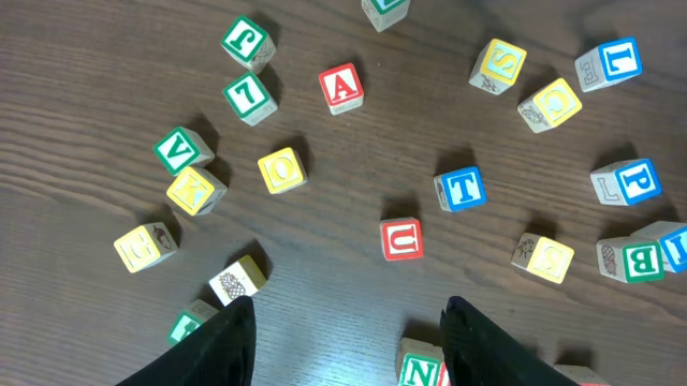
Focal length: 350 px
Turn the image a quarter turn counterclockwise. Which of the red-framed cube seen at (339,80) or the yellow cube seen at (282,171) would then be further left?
the red-framed cube
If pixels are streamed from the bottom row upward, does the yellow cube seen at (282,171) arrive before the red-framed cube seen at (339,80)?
yes
